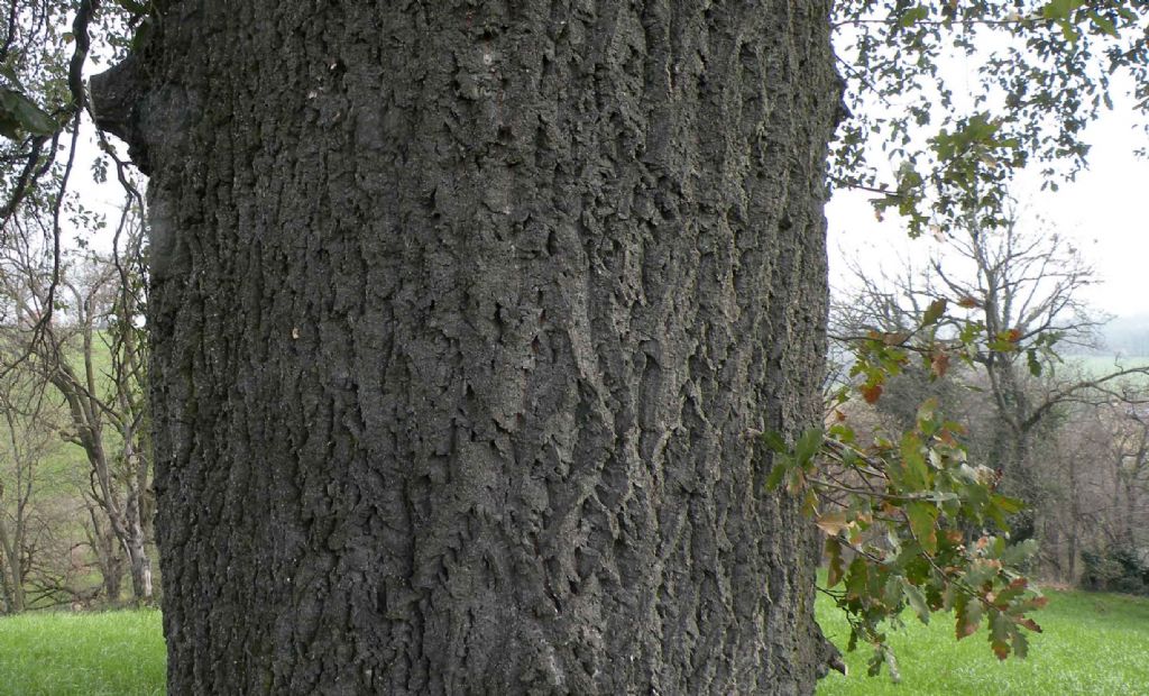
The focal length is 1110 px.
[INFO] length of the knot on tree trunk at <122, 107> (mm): 180
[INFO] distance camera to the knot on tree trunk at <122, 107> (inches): 70.7
